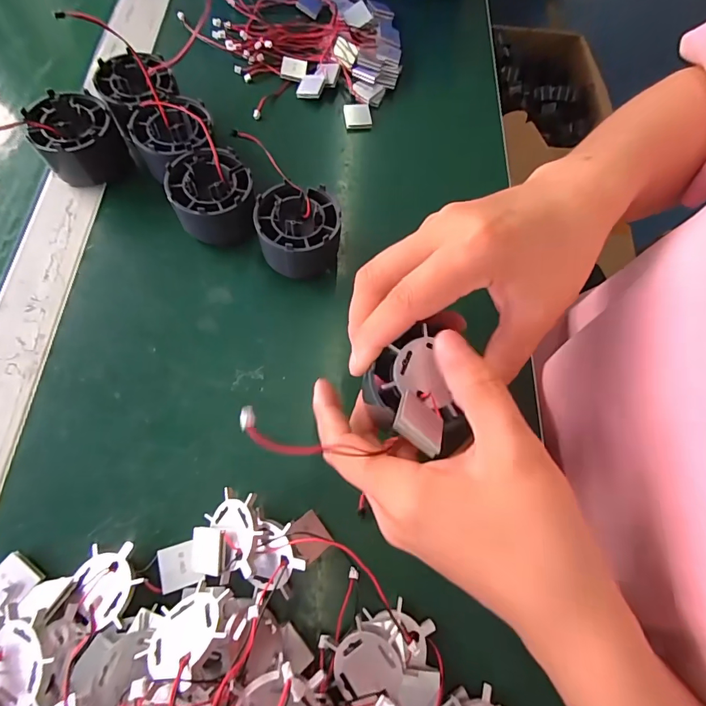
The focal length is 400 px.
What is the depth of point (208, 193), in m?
0.24
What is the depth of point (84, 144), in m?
0.25
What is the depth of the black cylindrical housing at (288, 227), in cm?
26.0
